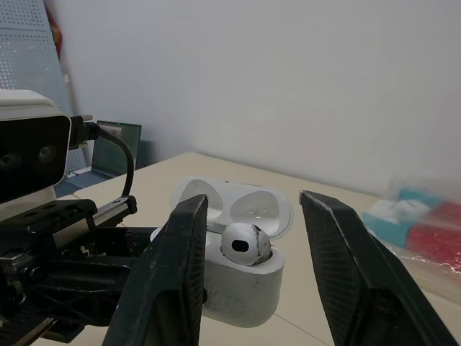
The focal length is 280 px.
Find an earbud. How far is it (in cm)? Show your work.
Location: (245, 244)
Edges: (222, 244), (269, 244)
Size in pixels = 269 - 222 = 47 px
Physical size ≈ 1.7 cm
Distance = focal length · physical size / size in pixels = 280 · 1.7 / 47 = 10.1 cm
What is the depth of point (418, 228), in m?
0.42
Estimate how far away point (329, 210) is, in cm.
7.7
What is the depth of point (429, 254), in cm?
38.6
